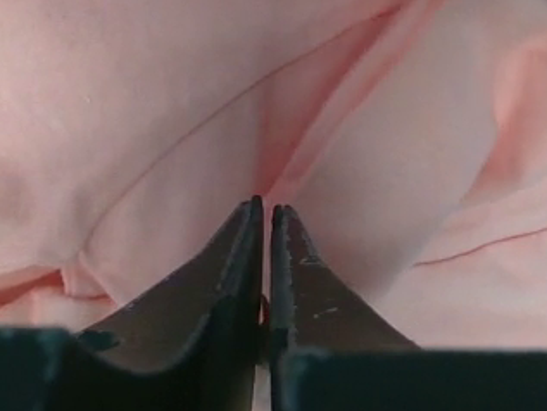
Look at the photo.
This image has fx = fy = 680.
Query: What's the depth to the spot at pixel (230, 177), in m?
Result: Roughly 0.167 meters.
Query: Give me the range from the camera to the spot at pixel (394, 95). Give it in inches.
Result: Somewhere near 6.6 inches.
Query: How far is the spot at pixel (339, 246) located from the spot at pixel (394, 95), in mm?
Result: My estimate is 41 millimeters.
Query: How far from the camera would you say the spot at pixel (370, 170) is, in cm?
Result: Depth: 17.1 centimeters.
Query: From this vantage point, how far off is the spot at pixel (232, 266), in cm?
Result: Close to 10.5 centimeters.
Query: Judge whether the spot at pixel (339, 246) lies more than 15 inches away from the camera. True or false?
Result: false
